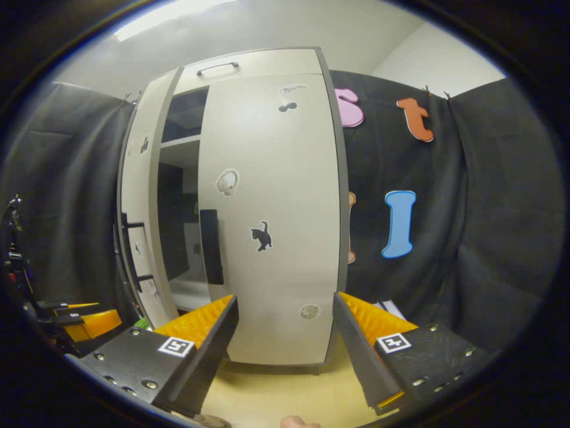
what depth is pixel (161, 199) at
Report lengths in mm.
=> 523 millimeters.
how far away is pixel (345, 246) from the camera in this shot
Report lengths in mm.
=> 322 millimeters.
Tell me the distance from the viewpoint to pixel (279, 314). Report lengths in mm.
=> 332 millimeters.
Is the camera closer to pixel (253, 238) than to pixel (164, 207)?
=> Yes.
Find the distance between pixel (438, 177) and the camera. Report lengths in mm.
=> 623 millimeters.
